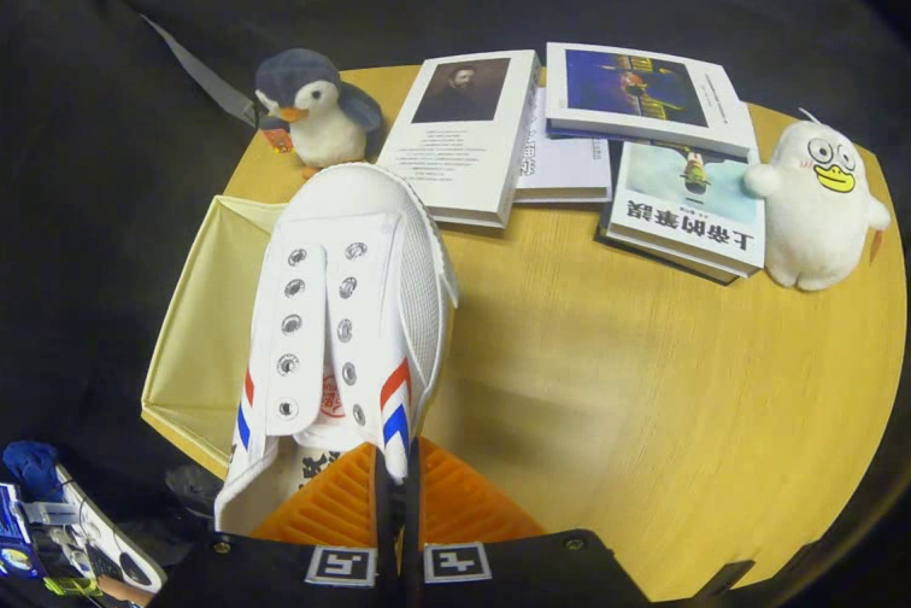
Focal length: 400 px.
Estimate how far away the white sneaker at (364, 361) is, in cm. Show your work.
Physical span: about 7.2 cm
Endpoints: (250, 338), (438, 377)
Span in the image = sqrt((438 - 250)^2 + (377 - 338)^2) = 192 px
Depth = focal length * physical span / span in the image = 400 * 7.2 / 192 = 15.0 cm
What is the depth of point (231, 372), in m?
0.44
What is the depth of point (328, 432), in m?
0.14
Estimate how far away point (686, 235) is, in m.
0.30
